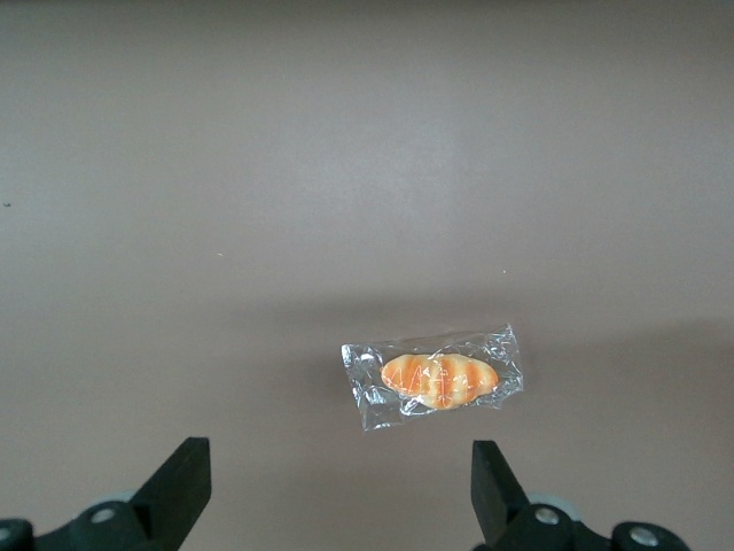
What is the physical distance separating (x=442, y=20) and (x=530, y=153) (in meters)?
0.178

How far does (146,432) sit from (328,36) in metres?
0.527

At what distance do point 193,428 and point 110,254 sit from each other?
0.779 feet

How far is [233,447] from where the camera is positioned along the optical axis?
0.558 metres

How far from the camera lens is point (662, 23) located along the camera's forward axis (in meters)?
0.485

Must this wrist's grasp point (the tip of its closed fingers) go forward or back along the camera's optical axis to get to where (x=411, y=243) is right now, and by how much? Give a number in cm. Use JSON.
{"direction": "forward", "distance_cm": 35.8}

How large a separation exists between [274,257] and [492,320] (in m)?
0.269

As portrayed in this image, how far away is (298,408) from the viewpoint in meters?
0.549

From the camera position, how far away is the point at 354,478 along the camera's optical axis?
0.556 metres

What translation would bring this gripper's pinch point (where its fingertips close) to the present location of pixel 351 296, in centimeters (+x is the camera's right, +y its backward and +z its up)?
(-1.0, -36.7, 3.5)

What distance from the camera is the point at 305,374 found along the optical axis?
0.544 m

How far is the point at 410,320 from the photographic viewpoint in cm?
53.1

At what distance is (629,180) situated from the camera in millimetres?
504

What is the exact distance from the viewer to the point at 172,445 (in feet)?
1.839

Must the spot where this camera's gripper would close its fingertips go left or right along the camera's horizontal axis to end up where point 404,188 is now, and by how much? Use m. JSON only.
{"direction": "right", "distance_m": 0.051}

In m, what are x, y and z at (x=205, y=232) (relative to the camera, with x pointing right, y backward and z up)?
(-0.196, -0.528, 0.059)

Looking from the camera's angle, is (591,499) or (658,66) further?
(591,499)

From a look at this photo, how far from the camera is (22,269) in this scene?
54.1cm

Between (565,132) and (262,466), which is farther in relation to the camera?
(262,466)

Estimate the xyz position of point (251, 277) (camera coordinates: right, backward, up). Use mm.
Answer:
(-142, -533, 6)

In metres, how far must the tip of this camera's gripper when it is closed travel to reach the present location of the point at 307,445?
0.424

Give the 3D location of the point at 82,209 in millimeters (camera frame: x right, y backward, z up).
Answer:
(-346, -530, 87)

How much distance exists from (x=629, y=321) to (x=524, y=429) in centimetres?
17.8

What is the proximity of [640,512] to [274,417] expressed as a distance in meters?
0.470

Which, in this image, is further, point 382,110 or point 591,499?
point 591,499
